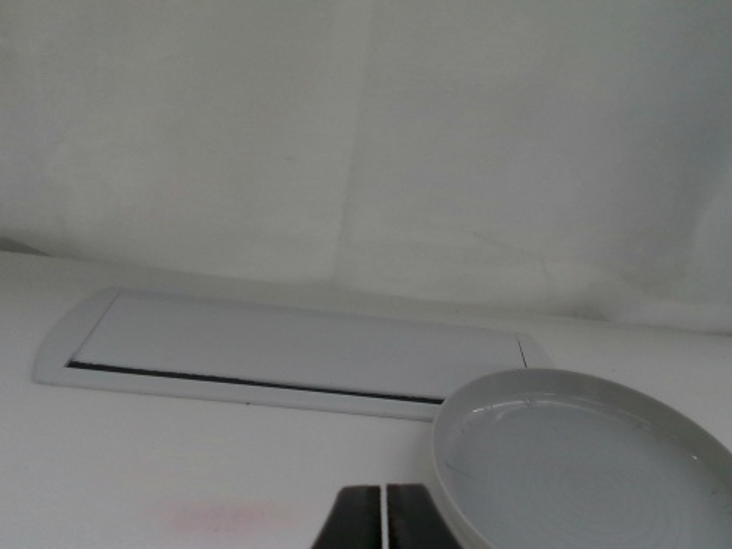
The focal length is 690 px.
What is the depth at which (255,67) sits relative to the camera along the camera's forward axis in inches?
19.02

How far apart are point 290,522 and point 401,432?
0.092 meters

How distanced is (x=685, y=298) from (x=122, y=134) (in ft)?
1.536

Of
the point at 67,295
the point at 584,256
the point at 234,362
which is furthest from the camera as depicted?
the point at 584,256

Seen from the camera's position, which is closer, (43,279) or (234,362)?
(234,362)

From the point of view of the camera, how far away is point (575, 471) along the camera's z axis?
39.0 cm

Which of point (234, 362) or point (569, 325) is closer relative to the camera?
point (234, 362)

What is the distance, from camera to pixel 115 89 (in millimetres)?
498

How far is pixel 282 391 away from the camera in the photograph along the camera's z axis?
0.432 meters

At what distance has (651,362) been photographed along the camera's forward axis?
0.514 metres

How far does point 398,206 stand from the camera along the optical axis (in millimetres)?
534

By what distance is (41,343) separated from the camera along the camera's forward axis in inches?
17.77

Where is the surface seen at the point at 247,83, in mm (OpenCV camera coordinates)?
(-82, -133, 489)

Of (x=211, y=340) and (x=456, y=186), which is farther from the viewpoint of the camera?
(x=456, y=186)

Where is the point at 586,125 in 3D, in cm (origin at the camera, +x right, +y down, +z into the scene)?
(16.2, -11.0, 50.0)

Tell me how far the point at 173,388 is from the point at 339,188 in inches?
7.64

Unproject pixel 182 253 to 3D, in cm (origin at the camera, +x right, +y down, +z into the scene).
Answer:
(-14.6, -1.6, 56.2)

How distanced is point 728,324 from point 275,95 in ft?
1.398

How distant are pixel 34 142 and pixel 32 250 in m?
0.092

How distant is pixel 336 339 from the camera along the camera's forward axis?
1.614 ft

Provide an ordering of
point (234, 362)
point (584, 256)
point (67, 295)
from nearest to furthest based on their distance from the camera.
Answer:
1. point (234, 362)
2. point (67, 295)
3. point (584, 256)

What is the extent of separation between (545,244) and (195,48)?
0.299 metres

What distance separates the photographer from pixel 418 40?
469 mm
